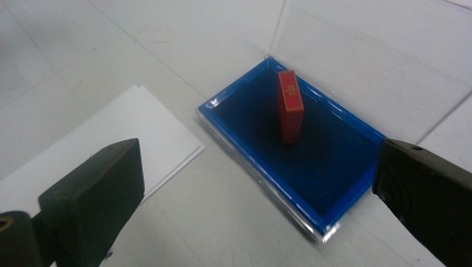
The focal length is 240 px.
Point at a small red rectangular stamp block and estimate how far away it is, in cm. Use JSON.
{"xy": [291, 108], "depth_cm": 14.3}
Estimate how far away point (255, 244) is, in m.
0.161
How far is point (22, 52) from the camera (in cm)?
30.4
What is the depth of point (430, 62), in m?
0.217
